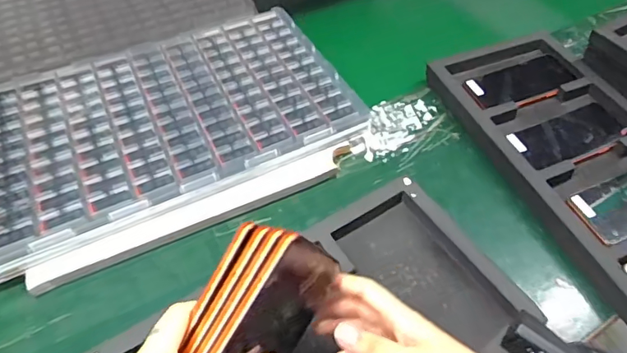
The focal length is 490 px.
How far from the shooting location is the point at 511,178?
573 mm

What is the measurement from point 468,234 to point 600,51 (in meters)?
0.34

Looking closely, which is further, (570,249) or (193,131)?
(193,131)

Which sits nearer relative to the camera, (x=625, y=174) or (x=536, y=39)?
(x=625, y=174)

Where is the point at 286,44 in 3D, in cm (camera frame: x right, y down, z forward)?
(-3.9, -20.1, 74.6)

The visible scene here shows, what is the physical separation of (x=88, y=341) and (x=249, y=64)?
39.8 centimetres

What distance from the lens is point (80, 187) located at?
59.0cm

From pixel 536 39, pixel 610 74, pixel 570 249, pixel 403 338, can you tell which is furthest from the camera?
pixel 536 39

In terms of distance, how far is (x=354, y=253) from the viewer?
1.776ft

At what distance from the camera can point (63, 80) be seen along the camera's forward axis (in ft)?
2.37

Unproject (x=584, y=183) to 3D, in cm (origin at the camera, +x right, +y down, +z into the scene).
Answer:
(33.4, 0.9, 57.1)

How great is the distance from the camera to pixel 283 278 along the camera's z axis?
435 mm

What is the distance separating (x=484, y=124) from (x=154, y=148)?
0.41 meters

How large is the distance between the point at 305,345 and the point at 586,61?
0.56 meters

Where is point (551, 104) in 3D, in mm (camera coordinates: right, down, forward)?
(347, -104, 672)

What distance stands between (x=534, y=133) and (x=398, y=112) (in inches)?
7.45

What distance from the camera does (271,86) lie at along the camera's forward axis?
683 mm

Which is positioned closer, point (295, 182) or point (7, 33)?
point (295, 182)

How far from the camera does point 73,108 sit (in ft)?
2.23

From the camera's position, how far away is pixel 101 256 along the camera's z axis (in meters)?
0.55

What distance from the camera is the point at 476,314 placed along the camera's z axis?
48.7cm

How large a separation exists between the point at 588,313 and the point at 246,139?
434mm

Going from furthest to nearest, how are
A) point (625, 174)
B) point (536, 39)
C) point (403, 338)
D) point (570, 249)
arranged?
1. point (536, 39)
2. point (625, 174)
3. point (570, 249)
4. point (403, 338)
